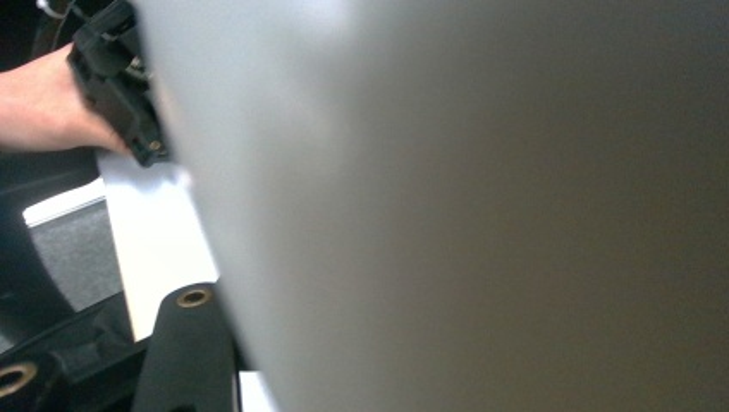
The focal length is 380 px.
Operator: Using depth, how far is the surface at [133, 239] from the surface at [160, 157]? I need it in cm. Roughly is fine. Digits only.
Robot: 7
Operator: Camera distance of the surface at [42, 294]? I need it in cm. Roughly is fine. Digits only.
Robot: 40
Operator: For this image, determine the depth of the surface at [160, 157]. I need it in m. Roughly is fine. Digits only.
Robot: 0.24
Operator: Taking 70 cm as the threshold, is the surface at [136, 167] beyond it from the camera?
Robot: nope
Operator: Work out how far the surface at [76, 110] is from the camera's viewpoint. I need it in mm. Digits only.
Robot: 244
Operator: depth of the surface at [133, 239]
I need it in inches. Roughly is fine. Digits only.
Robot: 10
